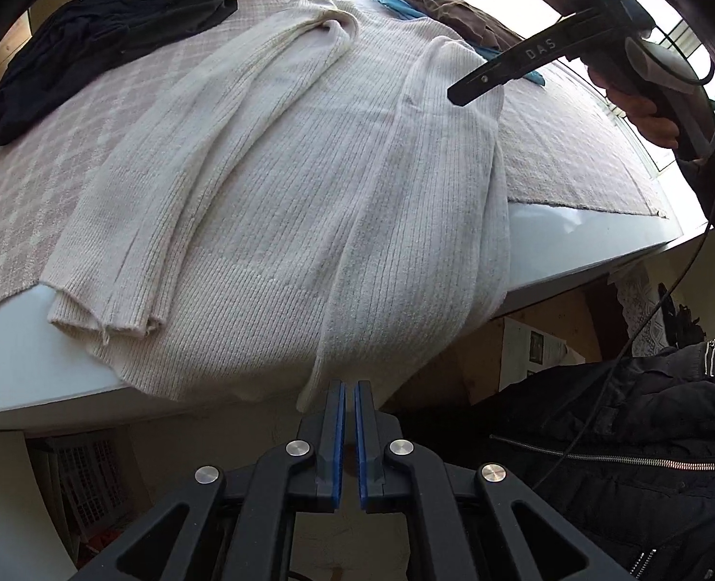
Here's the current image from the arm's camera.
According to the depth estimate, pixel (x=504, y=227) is 7 in from the camera.
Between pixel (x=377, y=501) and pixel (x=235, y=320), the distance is 3 in.
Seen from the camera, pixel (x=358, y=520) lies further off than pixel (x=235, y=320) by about 25 in.
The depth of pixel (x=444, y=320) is 6 in.
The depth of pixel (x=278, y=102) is 6 in.
